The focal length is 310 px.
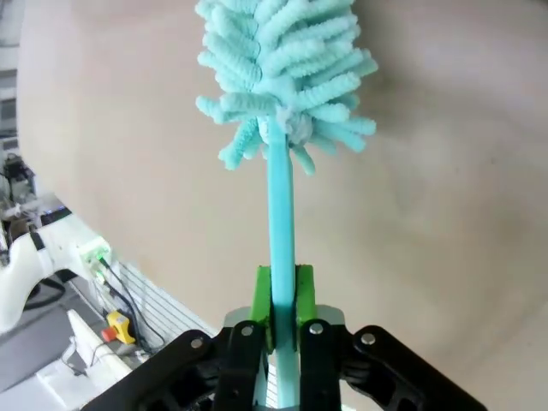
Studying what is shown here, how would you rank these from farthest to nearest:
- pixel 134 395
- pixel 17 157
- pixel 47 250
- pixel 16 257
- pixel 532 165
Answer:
pixel 17 157 > pixel 47 250 > pixel 16 257 > pixel 532 165 > pixel 134 395

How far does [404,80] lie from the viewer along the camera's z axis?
181 mm

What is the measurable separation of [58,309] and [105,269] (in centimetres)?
340.9

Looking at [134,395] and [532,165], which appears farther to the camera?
[532,165]

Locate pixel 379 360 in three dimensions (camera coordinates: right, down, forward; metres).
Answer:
(0.034, 0.047, 0.086)

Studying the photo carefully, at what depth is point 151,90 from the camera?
0.30 meters

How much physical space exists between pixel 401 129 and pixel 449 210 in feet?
0.21

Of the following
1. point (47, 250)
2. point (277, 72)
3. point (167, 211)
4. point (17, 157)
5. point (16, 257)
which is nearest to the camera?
point (277, 72)

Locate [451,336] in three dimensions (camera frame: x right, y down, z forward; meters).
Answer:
(0.150, 0.105, 0.215)

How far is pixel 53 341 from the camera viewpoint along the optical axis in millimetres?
2627

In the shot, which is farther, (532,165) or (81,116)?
(81,116)

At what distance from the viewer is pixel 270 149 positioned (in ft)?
0.39

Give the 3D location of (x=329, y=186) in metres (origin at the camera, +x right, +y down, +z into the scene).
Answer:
(0.042, -0.020, 0.233)

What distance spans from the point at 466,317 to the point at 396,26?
8.80 inches

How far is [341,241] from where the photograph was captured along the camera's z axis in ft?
0.79

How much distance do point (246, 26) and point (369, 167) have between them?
13.5cm

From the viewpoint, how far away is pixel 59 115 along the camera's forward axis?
42.4cm

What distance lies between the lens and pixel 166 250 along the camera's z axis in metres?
0.36

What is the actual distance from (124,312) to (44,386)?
48.8 cm

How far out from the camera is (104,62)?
32.4 centimetres

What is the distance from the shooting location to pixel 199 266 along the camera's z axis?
1.111 feet

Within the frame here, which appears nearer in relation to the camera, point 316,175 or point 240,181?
point 316,175

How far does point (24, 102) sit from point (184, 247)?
586 millimetres
